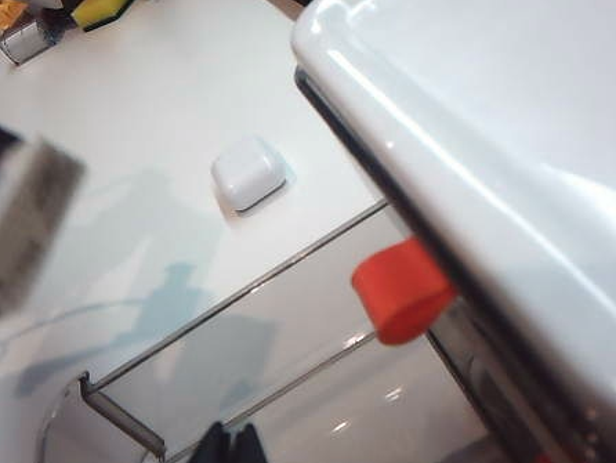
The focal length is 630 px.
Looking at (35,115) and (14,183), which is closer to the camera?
(14,183)

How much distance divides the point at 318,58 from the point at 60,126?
60.2cm

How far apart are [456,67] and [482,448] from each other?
164 mm

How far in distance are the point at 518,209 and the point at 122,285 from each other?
0.356m

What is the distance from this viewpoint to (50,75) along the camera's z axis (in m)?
0.816

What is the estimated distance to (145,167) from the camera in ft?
1.636

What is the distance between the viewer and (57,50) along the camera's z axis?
88.7cm

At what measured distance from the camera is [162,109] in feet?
1.845

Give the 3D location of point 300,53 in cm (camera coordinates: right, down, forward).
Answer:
(-0.2, -3.8, 13.3)

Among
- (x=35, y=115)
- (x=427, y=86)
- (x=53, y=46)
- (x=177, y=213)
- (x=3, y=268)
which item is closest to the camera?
(x=427, y=86)

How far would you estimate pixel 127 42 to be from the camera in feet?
2.464

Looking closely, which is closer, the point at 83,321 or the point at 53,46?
the point at 83,321

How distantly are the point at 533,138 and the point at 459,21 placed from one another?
0.037 metres

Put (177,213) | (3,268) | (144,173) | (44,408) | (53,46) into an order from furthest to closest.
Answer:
(53,46) → (144,173) → (177,213) → (44,408) → (3,268)

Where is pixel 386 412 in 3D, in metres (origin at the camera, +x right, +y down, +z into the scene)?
(0.031, 0.071, 0.252)

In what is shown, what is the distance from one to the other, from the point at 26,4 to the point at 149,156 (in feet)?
1.987

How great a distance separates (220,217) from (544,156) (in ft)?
1.083

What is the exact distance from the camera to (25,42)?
0.919m

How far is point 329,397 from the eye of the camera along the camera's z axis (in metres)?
0.269

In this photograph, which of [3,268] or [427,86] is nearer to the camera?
[427,86]

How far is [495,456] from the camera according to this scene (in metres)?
0.221

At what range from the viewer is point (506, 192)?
0.081m

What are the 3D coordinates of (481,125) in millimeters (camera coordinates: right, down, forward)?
(25, -15, 91)
